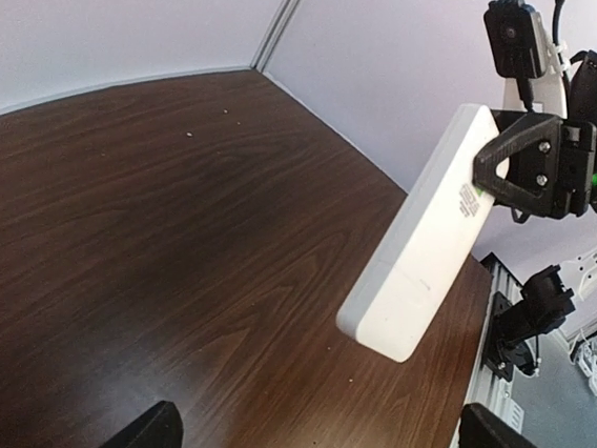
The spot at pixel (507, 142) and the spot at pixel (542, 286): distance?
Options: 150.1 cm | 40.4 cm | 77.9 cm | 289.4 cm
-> 40.4 cm
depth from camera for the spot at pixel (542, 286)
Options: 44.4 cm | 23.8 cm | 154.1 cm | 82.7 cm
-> 44.4 cm
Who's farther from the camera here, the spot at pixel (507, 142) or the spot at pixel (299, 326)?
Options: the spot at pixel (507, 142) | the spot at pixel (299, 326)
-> the spot at pixel (299, 326)
